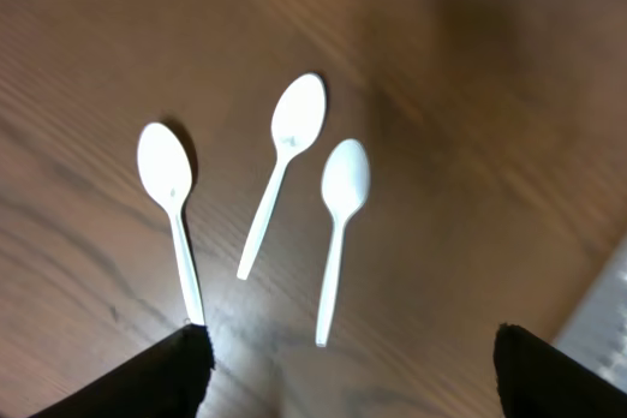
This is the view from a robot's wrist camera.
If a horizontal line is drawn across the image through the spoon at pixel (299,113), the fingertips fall below it.
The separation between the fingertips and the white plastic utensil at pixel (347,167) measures 226 millimeters.
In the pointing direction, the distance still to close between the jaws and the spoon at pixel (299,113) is 234 millimeters.
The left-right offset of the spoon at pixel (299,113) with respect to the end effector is 38 millimeters left.
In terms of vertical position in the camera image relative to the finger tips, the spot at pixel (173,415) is further down.
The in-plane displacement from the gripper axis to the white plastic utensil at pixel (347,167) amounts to 1 millimeter left and 35 millimeters down.
